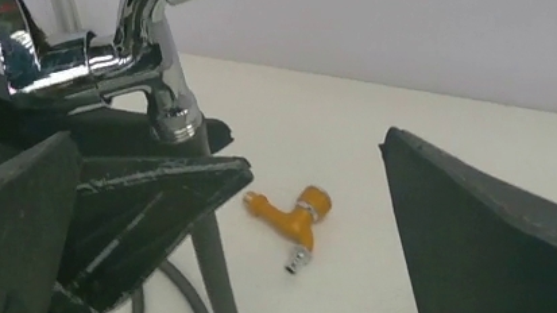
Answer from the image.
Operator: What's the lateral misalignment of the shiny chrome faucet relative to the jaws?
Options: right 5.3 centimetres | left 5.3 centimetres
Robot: left 5.3 centimetres
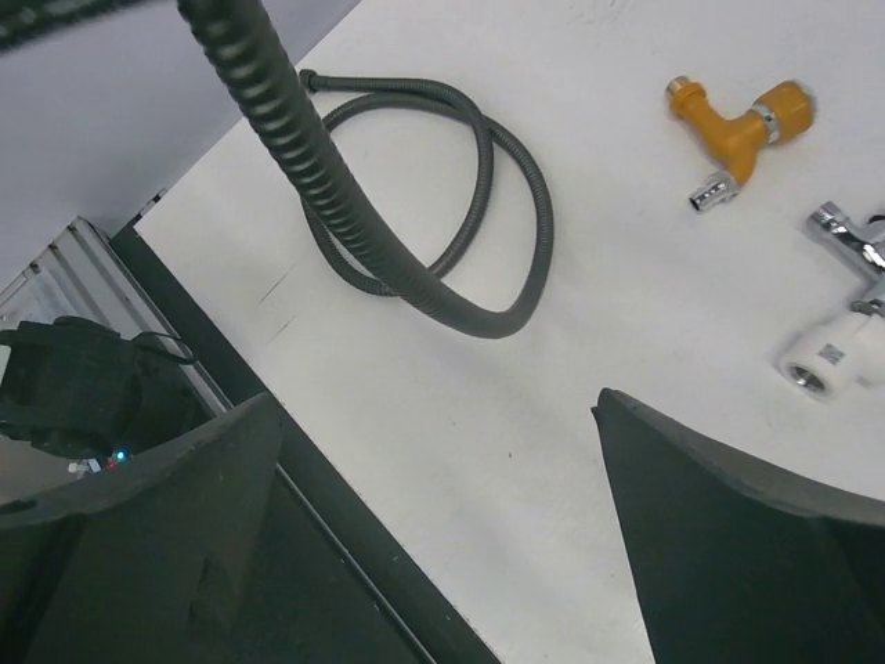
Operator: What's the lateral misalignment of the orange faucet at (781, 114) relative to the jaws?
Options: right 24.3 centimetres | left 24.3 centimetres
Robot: right 24.3 centimetres
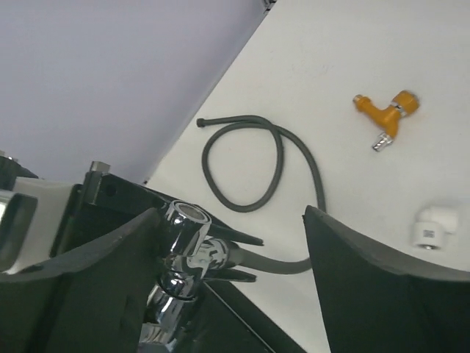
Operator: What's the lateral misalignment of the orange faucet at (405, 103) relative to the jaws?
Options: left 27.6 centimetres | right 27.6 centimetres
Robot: right 27.6 centimetres
